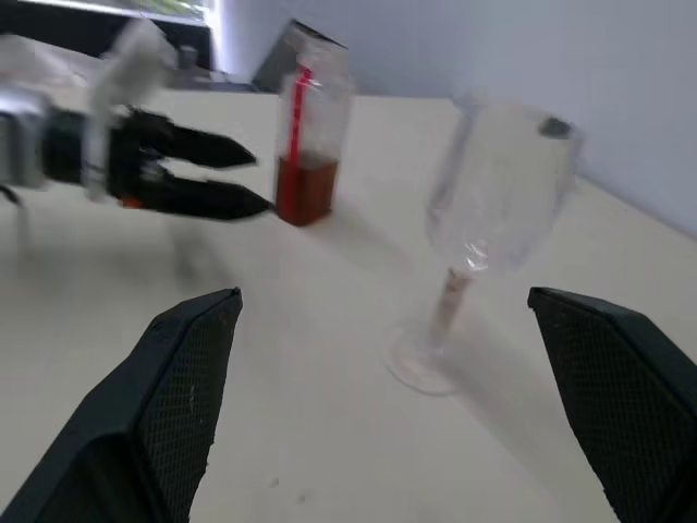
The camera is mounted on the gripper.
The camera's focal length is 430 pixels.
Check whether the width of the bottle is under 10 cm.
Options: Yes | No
Yes
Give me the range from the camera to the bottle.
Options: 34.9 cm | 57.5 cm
34.9 cm
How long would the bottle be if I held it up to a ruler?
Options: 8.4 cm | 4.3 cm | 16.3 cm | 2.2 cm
16.3 cm
